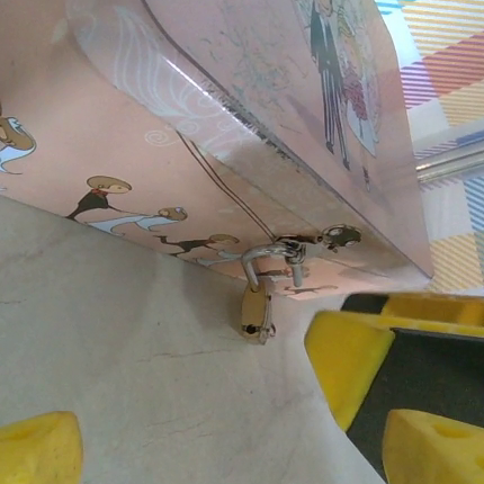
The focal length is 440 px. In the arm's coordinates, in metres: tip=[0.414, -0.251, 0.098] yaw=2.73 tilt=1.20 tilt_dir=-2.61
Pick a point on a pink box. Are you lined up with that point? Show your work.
Pink box: at (99, 143)
Spot straight below the gripper: (21, 442)
Error right in the image ≈ -0.025 m (measured in the arm's xy plane; from this camera angle, the point appears right of the landing spot)
Error up in the image ≈ 0.070 m
Image right, in the arm's axes = (cos(yaw), sin(yaw)) = (cos(2.73), sin(2.73)) = (-0.916, 0.400)
Image up, in the arm's axes = (-sin(yaw), cos(yaw)) = (-0.400, -0.916)
Move = error right × image right + error up × image up = -0.025 × (-0.916, 0.400) + 0.070 × (-0.400, -0.916) = (-0.005, -0.074) m
New position = tip + move = (0.414, -0.251) + (-0.005, -0.074) = (0.409, -0.325) m
Length of the move = √((-0.005)² + (-0.074)²) = 0.074 m
Lined up (within 0.02 m)? 0.074 ≥ 0.02, so no
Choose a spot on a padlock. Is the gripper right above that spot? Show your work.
Padlock: at (256, 312)
Spot straight below the gripper: (21, 442)
Error right in the image ≈ 0.108 m
Error up in the image ≈ 0.066 m
Image right, in the arm's axes = (cos(yaw), sin(yaw)) = (cos(2.73), sin(2.73)) = (-0.916, 0.400)
Image up, in the arm's axes = (-sin(yaw), cos(yaw)) = (-0.400, -0.916)
Move = error right × image right + error up × image up = 0.108 × (-0.916, 0.400) + 0.066 × (-0.400, -0.916) = (-0.125, -0.017) m
New position = tip + move = (0.414, -0.251) + (-0.125, -0.017) = (0.289, -0.268) m
Length of the move = √((-0.125)² + (-0.017)²) = 0.126 m
Lined up (within 0.02 m)? 0.126 ≥ 0.02, so no
